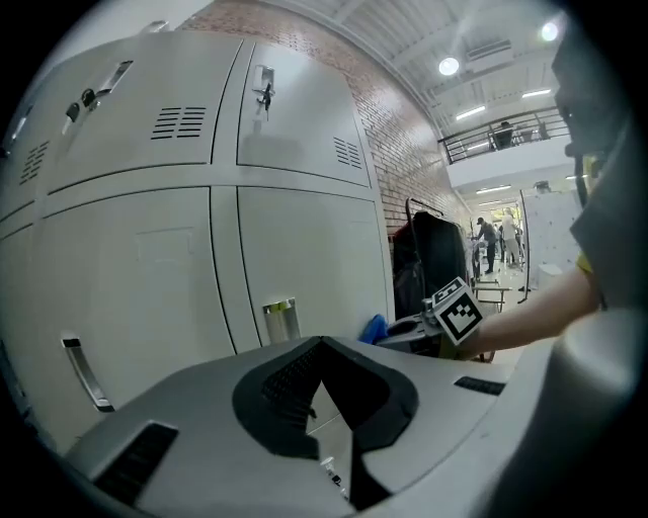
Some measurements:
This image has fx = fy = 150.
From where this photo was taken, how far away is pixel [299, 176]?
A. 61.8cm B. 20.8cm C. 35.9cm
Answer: B.
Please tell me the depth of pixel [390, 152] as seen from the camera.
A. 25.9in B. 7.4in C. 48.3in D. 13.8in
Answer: C.
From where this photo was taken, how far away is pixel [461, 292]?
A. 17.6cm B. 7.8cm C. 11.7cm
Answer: A.
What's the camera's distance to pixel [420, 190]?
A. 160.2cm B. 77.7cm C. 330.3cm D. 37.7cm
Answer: A.
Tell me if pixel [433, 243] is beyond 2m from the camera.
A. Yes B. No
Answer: B.
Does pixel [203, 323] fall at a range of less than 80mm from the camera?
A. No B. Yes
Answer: A.
